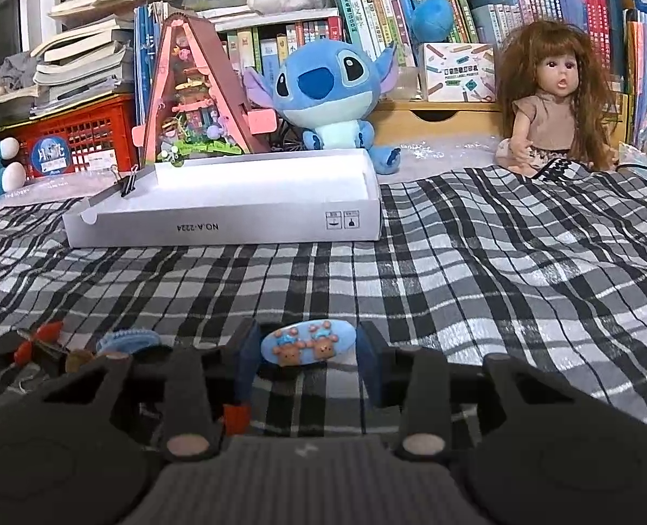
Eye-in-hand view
<question>what depth is the doll at column 551, row 103 at
(in centimeters)</question>
<answer>47.4 cm</answer>
<question>Guess how far pixel column 628, row 91 is from the lens. (in centimeters)</question>
<answer>51.9 cm</answer>
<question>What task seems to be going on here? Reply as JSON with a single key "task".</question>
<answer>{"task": "holding a small decorated oval item between the gripper's jaws, perhaps to put it in the open white box"}</answer>
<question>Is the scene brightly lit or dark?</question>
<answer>Brightly lit</answer>
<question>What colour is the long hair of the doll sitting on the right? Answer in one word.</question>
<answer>Brown</answer>
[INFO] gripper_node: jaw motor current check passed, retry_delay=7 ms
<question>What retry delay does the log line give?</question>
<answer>7 ms</answer>
<question>Estimate the real-world distance between the doll at column 551, row 103 and pixel column 68, row 305. (in centimeters)</question>
<answer>61.2 cm</answer>
<question>What's the z-distance of pixel column 231, row 188 from the camera, in centimeters?</question>
<answer>47.6 cm</answer>
